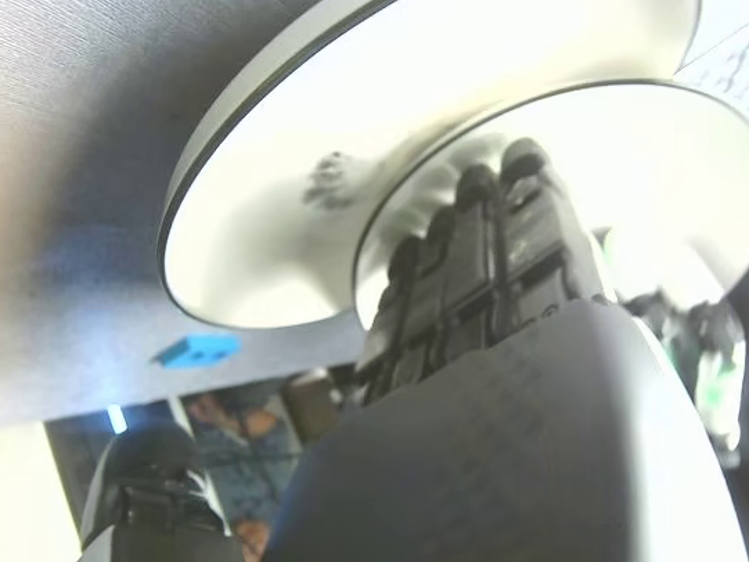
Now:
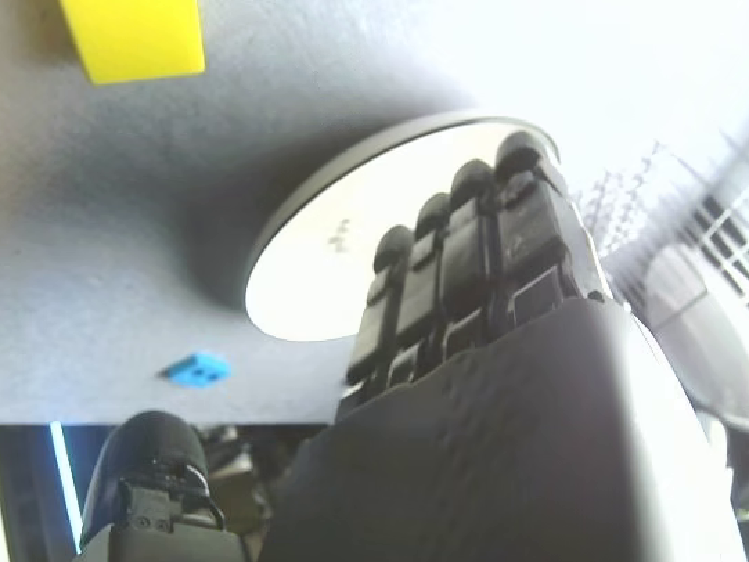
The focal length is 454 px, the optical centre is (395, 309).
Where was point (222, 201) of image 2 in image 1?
[98, 164]
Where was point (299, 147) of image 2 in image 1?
[195, 49]
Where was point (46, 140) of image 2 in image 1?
out of view
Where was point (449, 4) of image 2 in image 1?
out of view
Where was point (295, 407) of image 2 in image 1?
[341, 353]
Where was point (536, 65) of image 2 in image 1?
out of view
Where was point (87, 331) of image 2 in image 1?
[14, 346]
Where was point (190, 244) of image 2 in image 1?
[87, 230]
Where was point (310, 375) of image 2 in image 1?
[349, 326]
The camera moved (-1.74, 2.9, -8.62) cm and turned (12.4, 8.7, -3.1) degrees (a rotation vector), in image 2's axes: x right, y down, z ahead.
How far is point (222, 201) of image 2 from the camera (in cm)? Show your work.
Match in image 1: (98, 164)
Lens distortion: small
With the camera's turn undone = (98, 164) rotated by (-12.4, -8.7, 3.1) degrees = (14, 238)
Disparity in x = 14 - 222 = -208 px
Pixels from centre = 14 - 395 = -381 px
Depth = (focal length · move right - pixels from centre · move ahead) / disparity = (454 · (-1.74) - (-381) · (-8.62)) / (-208) = (-789.96 - 3284.22) / (-208) = -4074.18 / (-208) = 19.6 cm
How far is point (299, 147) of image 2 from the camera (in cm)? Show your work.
Match in image 1: (195, 49)
Lens distortion: small
With the camera's turn undone = (195, 49) rotated by (-12.4, -8.7, 3.1) degrees = (143, 141)
Disparity in x = 143 - 299 = -156 px
Pixels from centre = 143 - 395 = -252 px
Depth = (focal length · move right - pixels from centre · move ahead) / disparity = (454 · (-1.74) - (-252) · (-8.62)) / (-156) = (-789.96 - 2172.24) / (-156) = -2962.2 / (-156) = 19.0 cm
